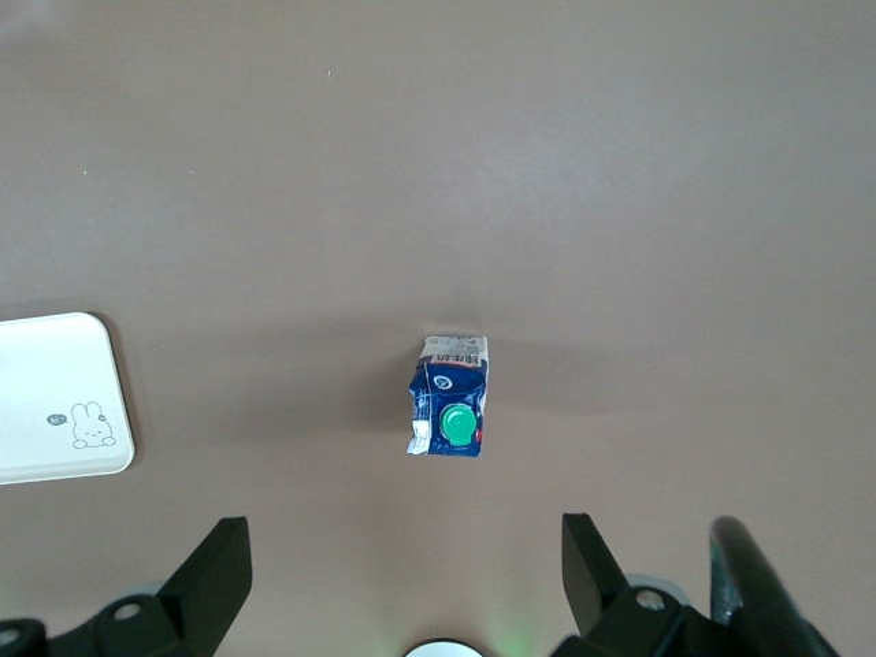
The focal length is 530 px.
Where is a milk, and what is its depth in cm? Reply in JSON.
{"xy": [449, 396], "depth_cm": 47.5}
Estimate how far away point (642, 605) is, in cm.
10.2
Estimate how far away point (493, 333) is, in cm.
65.4
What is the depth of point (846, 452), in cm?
65.6
